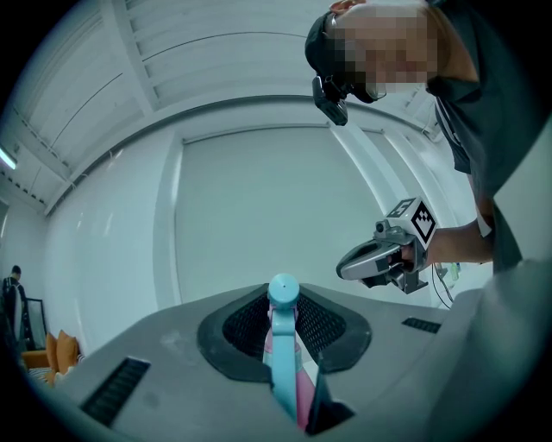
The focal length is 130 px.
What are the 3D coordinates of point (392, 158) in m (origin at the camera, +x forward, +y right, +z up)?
(1.169, 1.366, 0.753)

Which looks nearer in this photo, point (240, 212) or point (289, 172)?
point (240, 212)

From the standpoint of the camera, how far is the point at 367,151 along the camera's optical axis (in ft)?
2.927

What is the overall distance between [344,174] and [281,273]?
89.7 cm

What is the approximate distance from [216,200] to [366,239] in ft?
3.414

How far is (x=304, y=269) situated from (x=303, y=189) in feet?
1.726

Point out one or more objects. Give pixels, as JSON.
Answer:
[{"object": "spray bottle", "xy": [284, 346]}]

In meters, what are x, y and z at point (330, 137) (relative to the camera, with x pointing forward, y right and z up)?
(1.140, 0.541, 0.853)

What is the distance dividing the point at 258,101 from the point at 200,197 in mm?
1035

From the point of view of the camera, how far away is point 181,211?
0.772m

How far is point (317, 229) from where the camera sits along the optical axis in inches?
30.90

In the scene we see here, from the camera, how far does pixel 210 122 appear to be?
928 millimetres

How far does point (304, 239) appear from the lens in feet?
2.482

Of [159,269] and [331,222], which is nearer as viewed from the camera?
[159,269]

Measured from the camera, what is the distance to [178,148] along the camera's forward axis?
0.896 metres

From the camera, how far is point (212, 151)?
0.959m

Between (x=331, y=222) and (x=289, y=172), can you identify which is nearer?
(x=331, y=222)

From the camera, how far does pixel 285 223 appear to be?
784 millimetres
